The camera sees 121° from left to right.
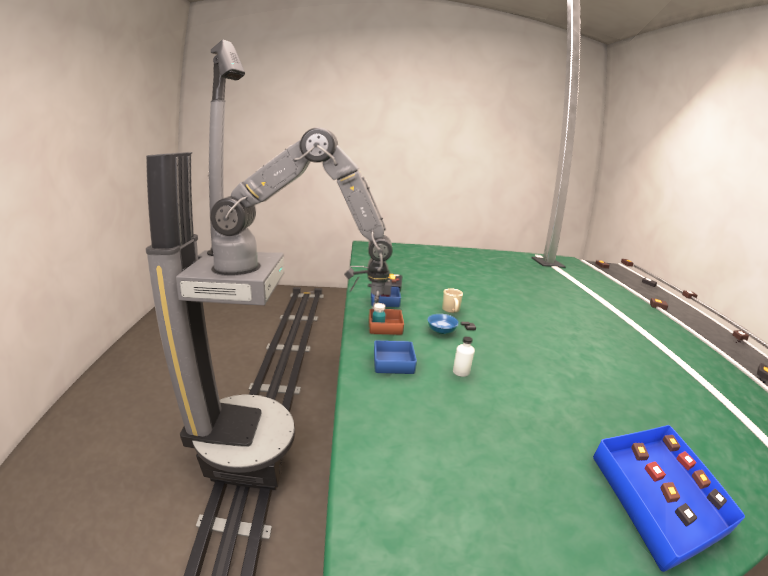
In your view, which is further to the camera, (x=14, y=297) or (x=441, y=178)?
(x=441, y=178)

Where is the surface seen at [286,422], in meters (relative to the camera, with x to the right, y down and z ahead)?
(-0.399, 0.551, 1.382)

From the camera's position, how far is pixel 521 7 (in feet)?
7.91

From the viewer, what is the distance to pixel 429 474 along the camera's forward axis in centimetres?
57.9

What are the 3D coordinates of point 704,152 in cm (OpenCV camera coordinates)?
(232.4, -98.3, 177.4)

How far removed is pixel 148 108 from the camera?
225.9 cm

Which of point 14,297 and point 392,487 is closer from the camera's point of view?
point 392,487

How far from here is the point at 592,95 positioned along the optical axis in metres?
2.90

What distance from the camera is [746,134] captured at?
4.445 ft

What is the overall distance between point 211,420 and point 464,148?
2.93 meters

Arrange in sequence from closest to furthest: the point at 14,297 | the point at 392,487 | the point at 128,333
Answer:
the point at 392,487 < the point at 14,297 < the point at 128,333

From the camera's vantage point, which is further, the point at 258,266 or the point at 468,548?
the point at 258,266

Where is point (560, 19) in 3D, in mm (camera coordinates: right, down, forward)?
(1642, -2498, 2447)

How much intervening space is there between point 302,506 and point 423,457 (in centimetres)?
93.7

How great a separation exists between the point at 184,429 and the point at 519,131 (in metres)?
3.43

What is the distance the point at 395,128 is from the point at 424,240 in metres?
1.07

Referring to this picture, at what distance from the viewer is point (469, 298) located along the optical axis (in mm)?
1374

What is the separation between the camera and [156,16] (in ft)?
6.40

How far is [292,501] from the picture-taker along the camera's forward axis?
4.157 ft

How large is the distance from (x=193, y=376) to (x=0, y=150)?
1.54 metres

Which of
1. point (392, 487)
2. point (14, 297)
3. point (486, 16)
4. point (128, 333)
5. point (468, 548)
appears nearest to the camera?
point (468, 548)

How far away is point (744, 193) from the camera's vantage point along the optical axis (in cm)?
145.9

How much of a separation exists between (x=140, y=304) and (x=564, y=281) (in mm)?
3038
